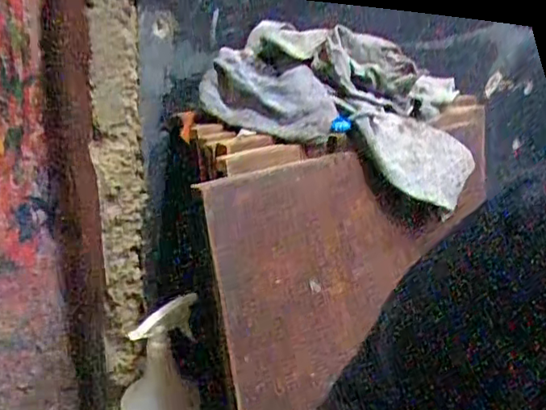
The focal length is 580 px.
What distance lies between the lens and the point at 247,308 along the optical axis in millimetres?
543

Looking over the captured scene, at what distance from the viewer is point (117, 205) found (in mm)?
715

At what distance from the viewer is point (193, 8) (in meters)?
0.626

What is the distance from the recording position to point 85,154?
760 mm

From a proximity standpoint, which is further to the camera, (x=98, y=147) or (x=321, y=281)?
(x=98, y=147)

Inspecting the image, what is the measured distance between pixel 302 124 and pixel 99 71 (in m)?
0.231

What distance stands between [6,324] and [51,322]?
6.2 cm

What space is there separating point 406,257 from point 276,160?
18.2 centimetres

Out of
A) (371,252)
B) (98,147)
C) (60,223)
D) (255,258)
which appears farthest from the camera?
(60,223)

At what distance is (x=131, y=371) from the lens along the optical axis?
860 millimetres

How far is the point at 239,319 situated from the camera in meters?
0.542

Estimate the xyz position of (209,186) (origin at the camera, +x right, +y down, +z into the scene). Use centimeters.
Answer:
(-5.7, -1.6, 51.4)

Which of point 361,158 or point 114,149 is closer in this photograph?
point 361,158

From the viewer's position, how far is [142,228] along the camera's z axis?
0.752 m

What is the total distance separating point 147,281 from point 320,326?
0.300 meters

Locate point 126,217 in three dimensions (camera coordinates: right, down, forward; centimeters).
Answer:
(-18.6, 1.6, 72.9)

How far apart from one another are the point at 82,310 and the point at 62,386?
20.5 cm

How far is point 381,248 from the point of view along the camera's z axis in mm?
605

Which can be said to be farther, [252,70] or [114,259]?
[114,259]

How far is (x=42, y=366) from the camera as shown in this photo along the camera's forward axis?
34.71 inches

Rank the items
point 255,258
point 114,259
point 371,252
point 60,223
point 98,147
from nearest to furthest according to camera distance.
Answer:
1. point 255,258
2. point 371,252
3. point 98,147
4. point 114,259
5. point 60,223

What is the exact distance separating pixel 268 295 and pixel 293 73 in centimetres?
23.9

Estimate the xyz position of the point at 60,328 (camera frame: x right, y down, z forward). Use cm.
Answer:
(-32.2, 18.7, 87.5)
